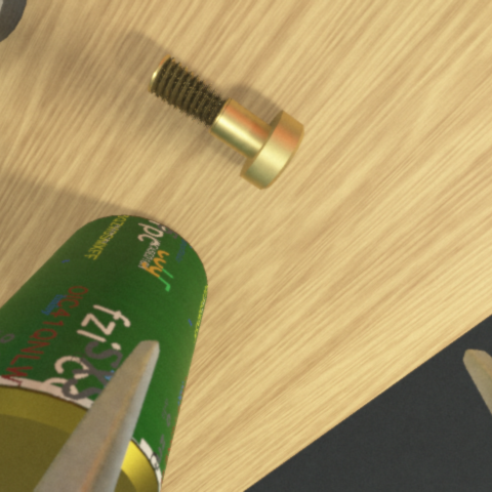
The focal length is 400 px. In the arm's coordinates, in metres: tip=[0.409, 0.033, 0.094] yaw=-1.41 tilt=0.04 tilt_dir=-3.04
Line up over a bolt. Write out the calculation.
Bolt: pixel (231, 122)
Where the gripper would land: (294, 220)
Error right in the picture ~ -0.027 m
Error up in the picture ~ 0.048 m
Picture right, in the arm's axes = (cos(yaw), sin(yaw)) = (cos(-1.41), sin(-1.41)) = (0.160, -0.987)
Picture up, in the arm's axes = (-sin(yaw), cos(yaw)) = (0.987, 0.160)
Move = error right * picture right + error up * picture up = -0.027 * (0.160, -0.987) + 0.048 * (0.987, 0.160) = (0.043, 0.034) m
Target = tip + move = (0.409, 0.033) + (0.043, 0.034) = (0.452, 0.067) m
Length of the move = sqrt(0.043**2 + 0.034**2) = 0.055 m
Lined up to begin with (within 0.02 m)? 0.055 >= 0.02, so no
